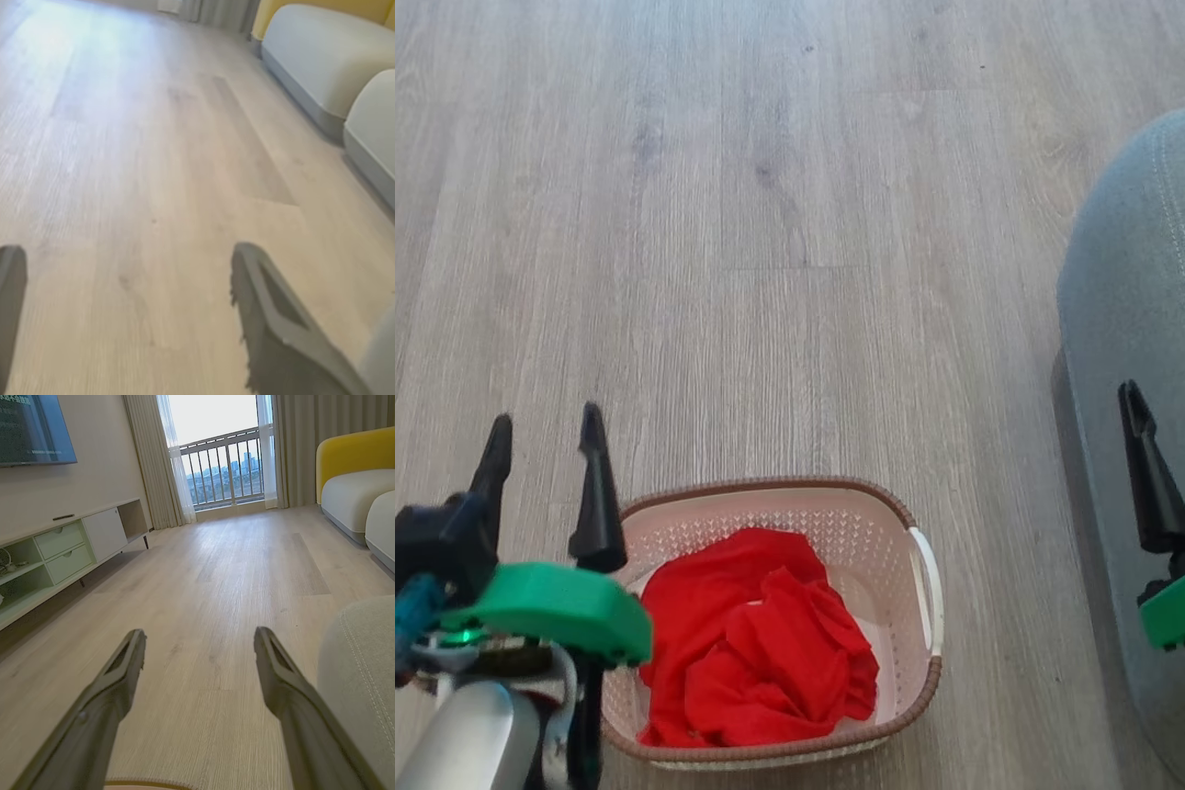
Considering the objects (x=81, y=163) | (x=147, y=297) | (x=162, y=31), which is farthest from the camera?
(x=162, y=31)

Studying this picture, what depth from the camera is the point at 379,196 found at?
5.488 ft

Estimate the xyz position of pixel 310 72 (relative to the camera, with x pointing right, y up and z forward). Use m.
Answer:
(0.457, 0.514, 2.190)

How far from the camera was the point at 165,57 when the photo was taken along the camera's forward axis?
2.564 metres

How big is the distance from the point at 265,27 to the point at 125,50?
3.218 ft

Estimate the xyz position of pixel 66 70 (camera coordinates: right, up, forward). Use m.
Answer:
(-0.520, 0.502, 2.006)

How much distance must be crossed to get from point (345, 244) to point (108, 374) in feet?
2.515

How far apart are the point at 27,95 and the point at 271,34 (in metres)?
1.580

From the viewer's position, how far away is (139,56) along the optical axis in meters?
2.445

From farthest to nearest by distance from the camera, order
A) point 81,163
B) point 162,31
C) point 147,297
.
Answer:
point 162,31, point 81,163, point 147,297

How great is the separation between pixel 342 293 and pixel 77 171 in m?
0.689

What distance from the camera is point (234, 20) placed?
3.856m

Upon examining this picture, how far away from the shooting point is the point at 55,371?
0.755 meters

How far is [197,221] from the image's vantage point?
4.099 feet

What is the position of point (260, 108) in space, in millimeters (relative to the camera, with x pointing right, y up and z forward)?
(256, 369, 2194)

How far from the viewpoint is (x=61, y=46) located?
229.4cm

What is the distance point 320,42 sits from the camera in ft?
7.218

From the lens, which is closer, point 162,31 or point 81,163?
point 81,163

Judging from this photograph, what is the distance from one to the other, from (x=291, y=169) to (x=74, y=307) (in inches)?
39.48

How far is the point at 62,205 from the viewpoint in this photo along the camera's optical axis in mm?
1152

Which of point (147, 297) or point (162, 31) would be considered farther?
point (162, 31)

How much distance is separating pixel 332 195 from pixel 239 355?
82.1 centimetres
